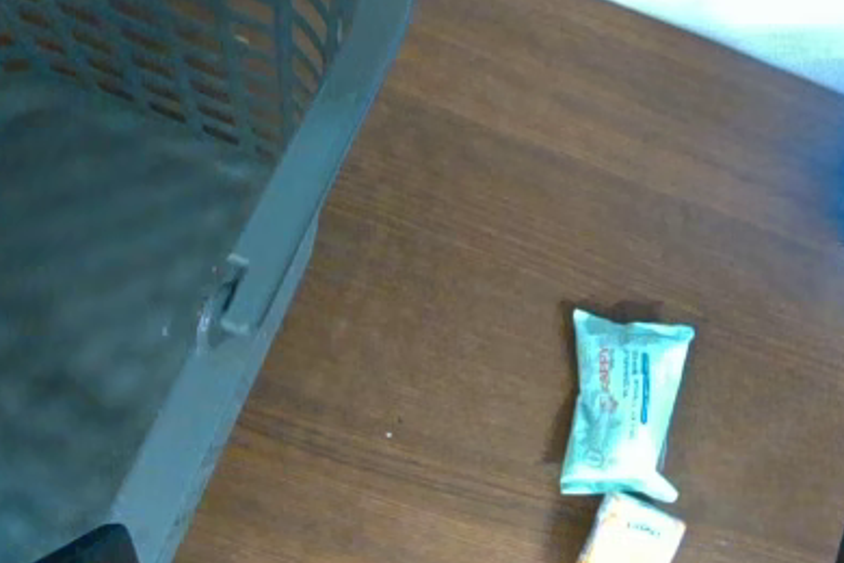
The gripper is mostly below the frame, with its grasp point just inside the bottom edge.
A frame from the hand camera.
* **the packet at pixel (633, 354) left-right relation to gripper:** right
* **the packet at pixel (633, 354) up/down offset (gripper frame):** 0.170 meters down
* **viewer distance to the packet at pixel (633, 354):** 0.491 meters
